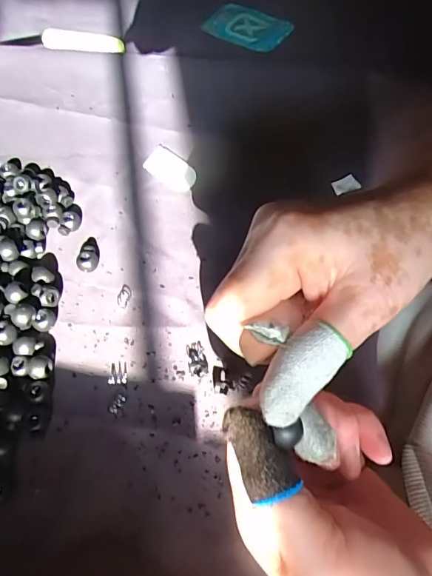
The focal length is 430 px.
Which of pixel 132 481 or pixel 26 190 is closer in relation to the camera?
pixel 132 481

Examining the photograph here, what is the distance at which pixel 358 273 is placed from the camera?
16.6 cm

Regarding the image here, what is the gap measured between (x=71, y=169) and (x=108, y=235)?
0.079 m

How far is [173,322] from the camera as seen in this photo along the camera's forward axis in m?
0.304

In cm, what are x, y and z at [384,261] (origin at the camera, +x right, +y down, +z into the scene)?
(6.5, -1.0, 16.6)

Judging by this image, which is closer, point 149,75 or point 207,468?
point 207,468

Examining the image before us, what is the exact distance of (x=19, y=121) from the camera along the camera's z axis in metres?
0.405

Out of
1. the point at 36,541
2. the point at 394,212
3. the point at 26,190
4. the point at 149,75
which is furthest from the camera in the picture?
the point at 149,75

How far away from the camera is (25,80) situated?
0.423 m

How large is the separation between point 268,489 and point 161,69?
402 millimetres

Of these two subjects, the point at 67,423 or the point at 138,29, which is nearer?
the point at 67,423

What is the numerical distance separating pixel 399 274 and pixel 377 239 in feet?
0.052

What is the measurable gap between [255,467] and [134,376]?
14.5 centimetres

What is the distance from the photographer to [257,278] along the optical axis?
0.163 m

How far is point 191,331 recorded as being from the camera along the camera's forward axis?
30.0 centimetres

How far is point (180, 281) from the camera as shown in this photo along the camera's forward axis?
0.320m

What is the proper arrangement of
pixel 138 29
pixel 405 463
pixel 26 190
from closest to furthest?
pixel 405 463, pixel 26 190, pixel 138 29

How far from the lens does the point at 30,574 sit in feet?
0.741

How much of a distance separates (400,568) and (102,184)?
327mm

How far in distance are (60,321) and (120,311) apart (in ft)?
0.141

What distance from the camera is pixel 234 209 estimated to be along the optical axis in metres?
0.358

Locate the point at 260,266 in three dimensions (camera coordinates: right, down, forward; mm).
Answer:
(17, -8, 164)

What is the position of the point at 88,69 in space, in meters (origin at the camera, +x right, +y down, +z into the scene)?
(-0.128, -0.220, 0.434)
